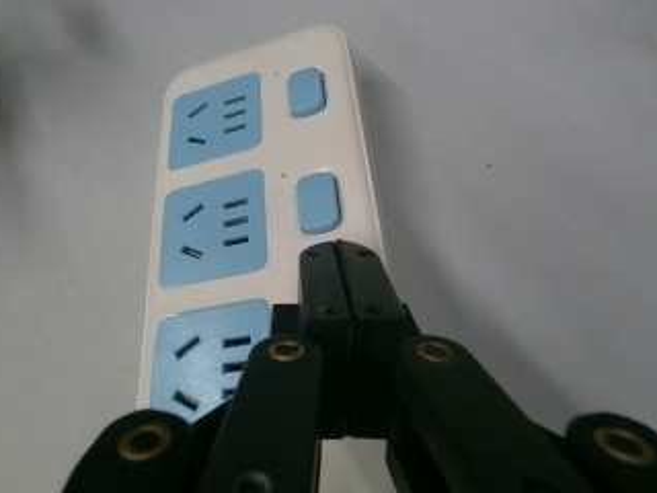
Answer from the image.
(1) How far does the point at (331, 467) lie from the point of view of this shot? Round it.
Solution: I'd estimate 8 cm.
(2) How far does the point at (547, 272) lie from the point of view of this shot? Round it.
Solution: I'd estimate 13 cm.
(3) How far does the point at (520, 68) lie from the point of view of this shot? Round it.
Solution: I'd estimate 16 cm.
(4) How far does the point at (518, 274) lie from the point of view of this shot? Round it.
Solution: I'd estimate 13 cm.
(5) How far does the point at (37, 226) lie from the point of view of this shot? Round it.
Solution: I'd estimate 19 cm.
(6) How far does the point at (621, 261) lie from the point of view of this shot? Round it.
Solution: I'd estimate 13 cm.
